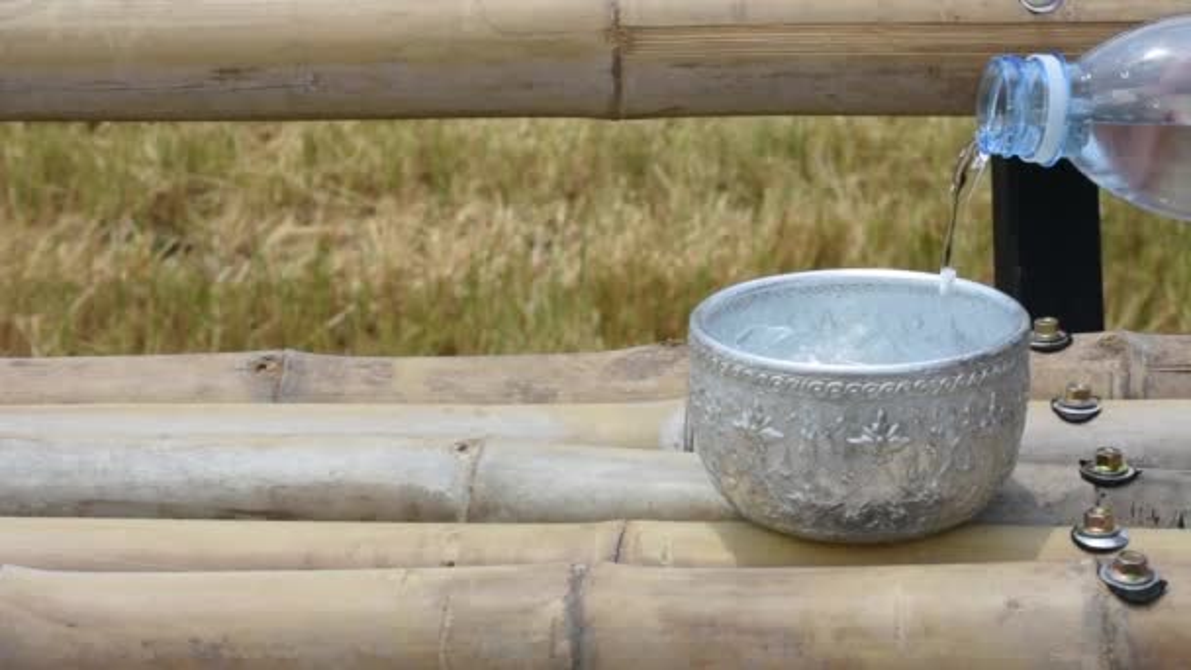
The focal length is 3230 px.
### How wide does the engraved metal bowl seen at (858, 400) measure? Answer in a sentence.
The engraved metal bowl seen at (858, 400) measures 100 millimeters across.

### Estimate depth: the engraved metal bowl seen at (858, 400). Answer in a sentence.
The distance between the lens and the engraved metal bowl seen at (858, 400) is 938 millimeters.

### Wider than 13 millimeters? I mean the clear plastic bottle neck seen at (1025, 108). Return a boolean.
true

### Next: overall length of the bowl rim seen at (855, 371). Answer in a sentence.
A ruler laid along the bowl rim seen at (855, 371) would read about 101 millimeters.

